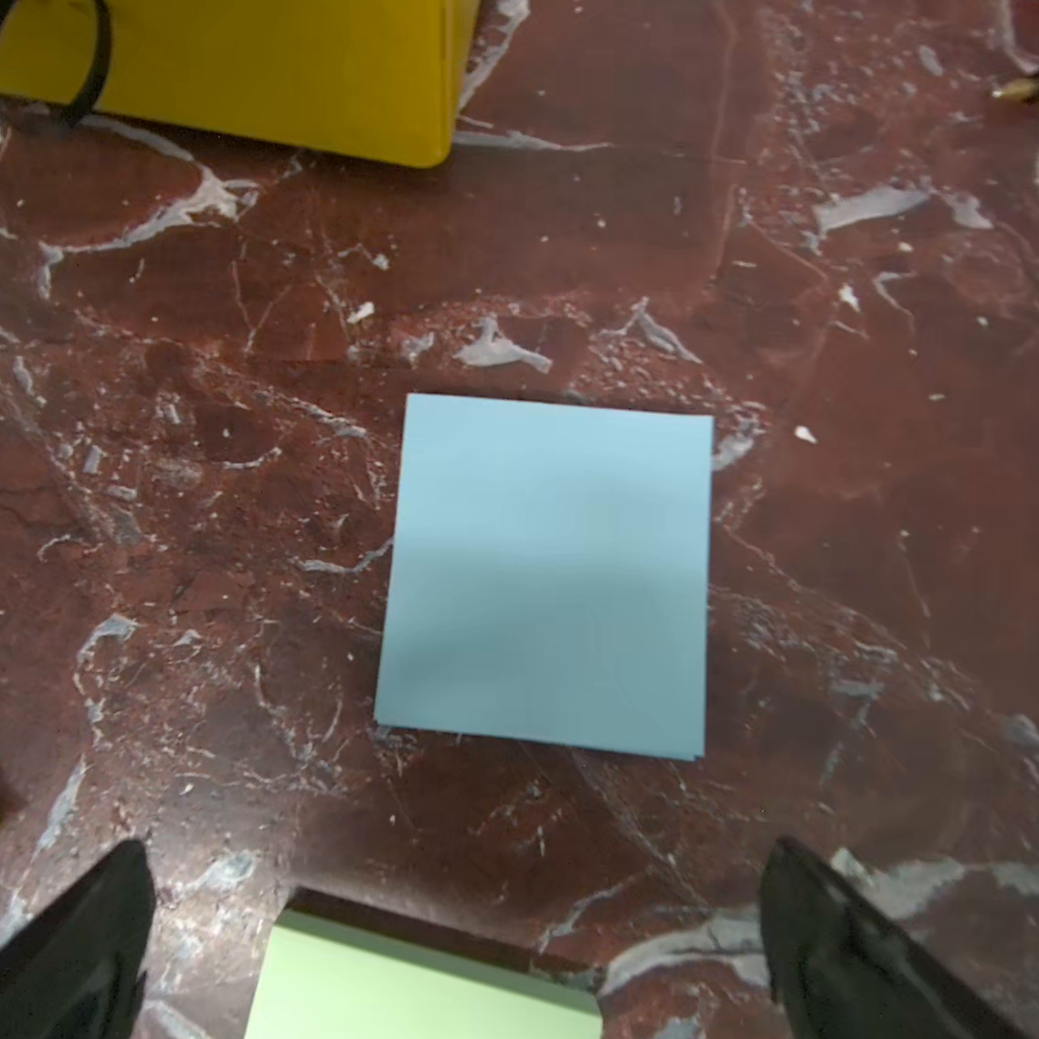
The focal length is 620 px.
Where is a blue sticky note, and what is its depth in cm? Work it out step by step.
Position in the image: (544, 628)
Opposite edges: (392, 562), (706, 588)
Span in the image = √((706 − 392)² + (588 − 562)²) = 315 px
Real span ≈ 7.8 cm
Distance = focal length × real span ÷ span in the image = 620 × 7.8 ÷ 315 = 15.4 cm
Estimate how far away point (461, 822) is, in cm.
15.2
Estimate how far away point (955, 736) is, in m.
0.154
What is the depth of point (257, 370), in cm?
17.1
